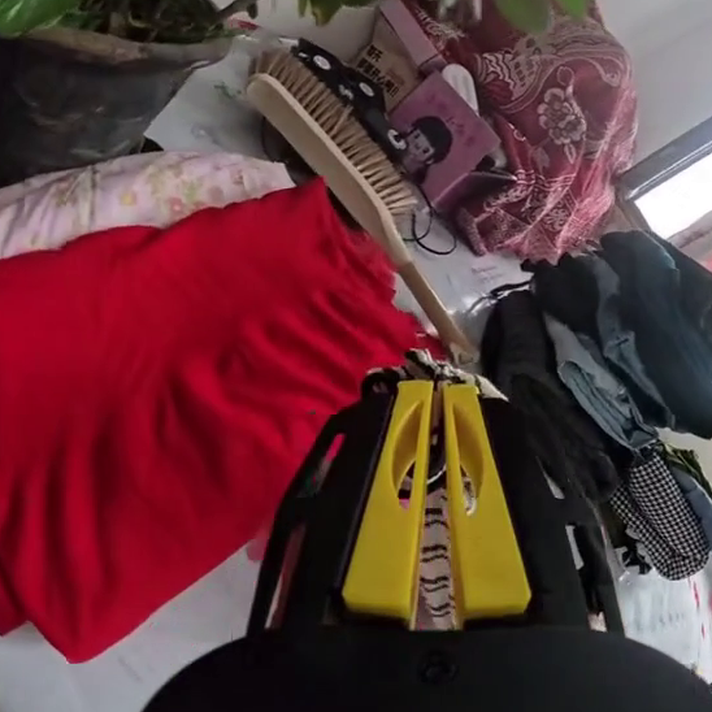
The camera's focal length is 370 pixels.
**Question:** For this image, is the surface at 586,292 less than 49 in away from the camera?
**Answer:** Yes

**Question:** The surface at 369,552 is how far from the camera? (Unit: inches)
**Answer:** I'd estimate 3 in.

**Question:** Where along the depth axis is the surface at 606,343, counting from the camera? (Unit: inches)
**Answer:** About 21 in from the camera.

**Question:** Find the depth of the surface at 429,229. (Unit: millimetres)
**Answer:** Close to 850 mm.

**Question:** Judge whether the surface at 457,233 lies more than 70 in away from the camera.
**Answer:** No

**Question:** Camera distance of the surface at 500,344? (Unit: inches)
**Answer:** Estimated at 26 in.

